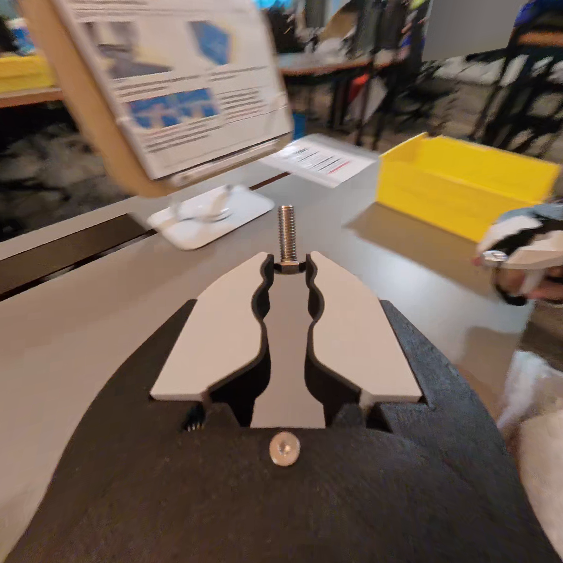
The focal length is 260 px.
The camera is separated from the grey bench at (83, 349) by 341 millimetres.
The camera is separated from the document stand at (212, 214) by 537 millimetres.
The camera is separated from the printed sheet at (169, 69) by 341 millimetres.
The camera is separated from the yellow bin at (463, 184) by 435 millimetres.
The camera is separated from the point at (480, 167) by 557 millimetres.
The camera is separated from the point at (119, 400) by 65 millimetres.
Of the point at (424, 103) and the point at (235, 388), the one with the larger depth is the point at (424, 103).
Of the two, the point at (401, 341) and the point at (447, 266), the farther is the point at (447, 266).
